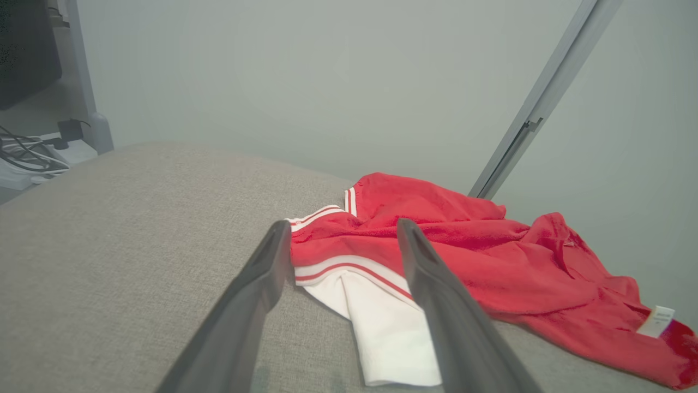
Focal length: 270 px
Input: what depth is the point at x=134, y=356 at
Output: approx. 15.2 centimeters
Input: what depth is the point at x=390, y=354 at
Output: approx. 17.6 centimeters
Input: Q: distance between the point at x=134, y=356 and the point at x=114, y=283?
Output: approx. 6.2 centimeters
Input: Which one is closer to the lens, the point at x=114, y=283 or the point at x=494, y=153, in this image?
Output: the point at x=114, y=283
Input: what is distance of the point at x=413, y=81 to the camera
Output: approx. 56.3 centimeters
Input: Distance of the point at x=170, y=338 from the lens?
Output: approx. 16.4 centimeters
